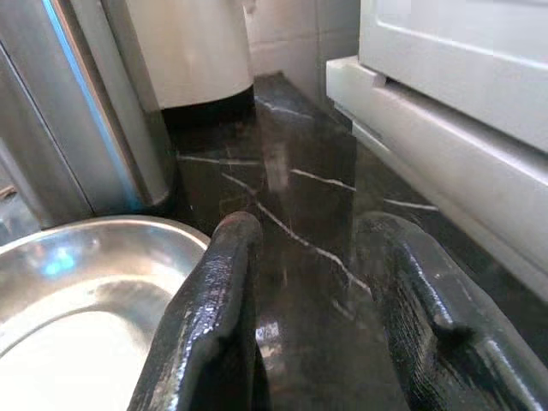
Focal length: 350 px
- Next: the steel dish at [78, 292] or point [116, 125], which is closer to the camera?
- the steel dish at [78, 292]
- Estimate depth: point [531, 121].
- ~22.4 centimeters
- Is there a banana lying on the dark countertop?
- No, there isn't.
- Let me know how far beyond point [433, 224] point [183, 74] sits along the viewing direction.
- ~15.1 centimeters
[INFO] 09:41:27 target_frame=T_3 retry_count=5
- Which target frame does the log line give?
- T_3
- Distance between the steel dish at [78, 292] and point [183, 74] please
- ~26.4 centimeters
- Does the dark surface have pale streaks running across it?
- Yes, it does.
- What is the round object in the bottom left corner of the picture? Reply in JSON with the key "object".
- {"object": "shiny metal bowl"}
